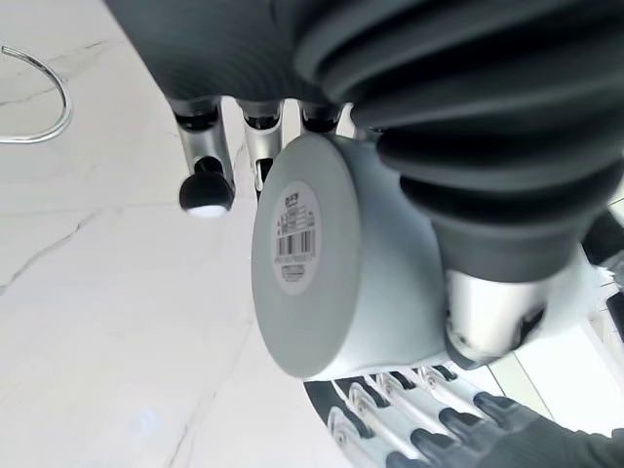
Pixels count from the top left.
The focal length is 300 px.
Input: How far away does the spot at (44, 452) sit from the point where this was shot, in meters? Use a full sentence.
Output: The distance between the lens and the spot at (44, 452) is 0.445 m.
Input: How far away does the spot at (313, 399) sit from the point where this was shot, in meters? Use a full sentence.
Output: The distance between the lens and the spot at (313, 399) is 0.161 m.
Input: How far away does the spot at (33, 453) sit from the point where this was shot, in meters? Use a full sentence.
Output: The distance between the lens and the spot at (33, 453) is 0.438 m.
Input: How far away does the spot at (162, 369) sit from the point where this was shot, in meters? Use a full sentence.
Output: The distance between the lens and the spot at (162, 369) is 0.588 m.
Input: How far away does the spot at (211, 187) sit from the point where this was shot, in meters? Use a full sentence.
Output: The distance between the lens and the spot at (211, 187) is 0.116 m.
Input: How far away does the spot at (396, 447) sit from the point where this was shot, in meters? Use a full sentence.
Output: The distance between the lens and the spot at (396, 447) is 0.133 m.
